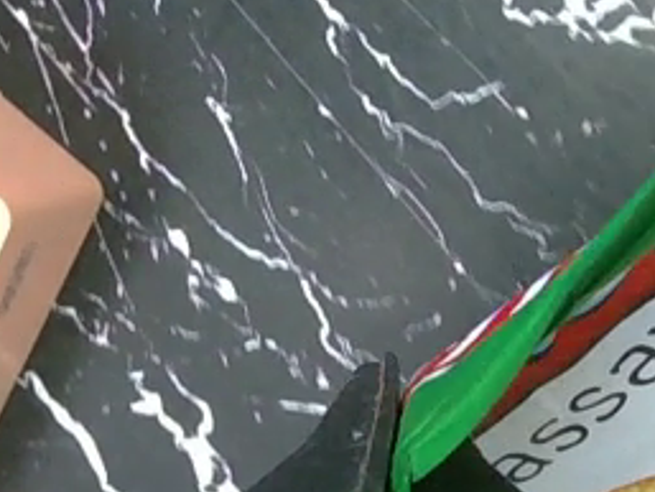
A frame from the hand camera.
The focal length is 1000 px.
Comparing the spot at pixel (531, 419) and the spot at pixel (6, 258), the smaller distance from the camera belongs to the spot at pixel (531, 419).
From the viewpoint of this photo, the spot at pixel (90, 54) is 32.3 centimeters away.
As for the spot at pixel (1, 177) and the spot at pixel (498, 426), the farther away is the spot at pixel (1, 177).
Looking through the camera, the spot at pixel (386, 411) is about 12.1 centimeters away.
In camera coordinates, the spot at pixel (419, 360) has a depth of 29.3 centimeters.
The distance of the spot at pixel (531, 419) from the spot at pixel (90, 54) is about 19.8 centimeters.
